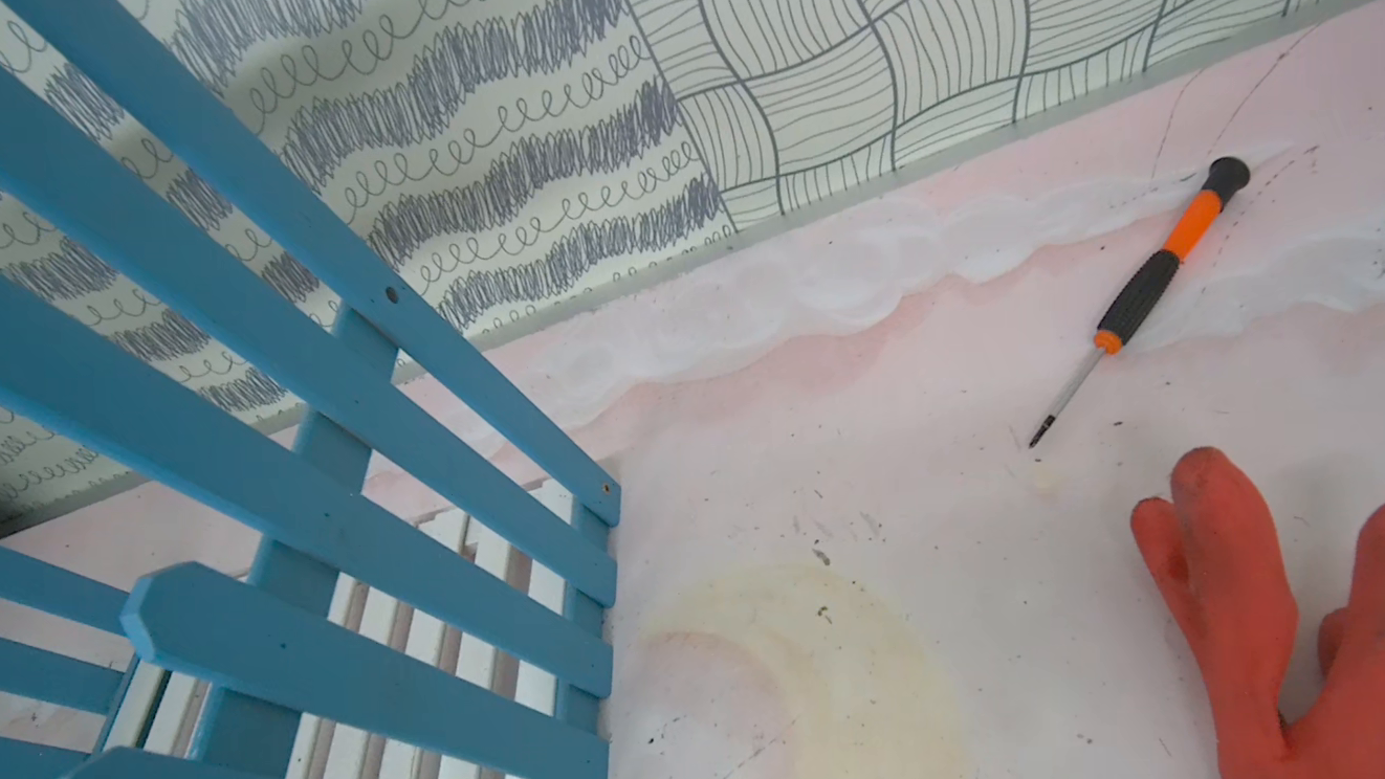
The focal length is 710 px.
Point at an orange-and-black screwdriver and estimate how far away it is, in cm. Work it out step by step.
Pixel: (1148, 283)
Opposite edges: (1028, 442), (1238, 160)
Apparent size = √((1238 - 1028)² + (442 - 160)²) = 352 px
True size ≈ 14.2 cm
Distance = focal length × true size / apparent size = 710 × 14.2 / 352 = 28.6 cm
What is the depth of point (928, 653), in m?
0.254
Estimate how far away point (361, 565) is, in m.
0.196
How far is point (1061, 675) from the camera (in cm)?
23.5
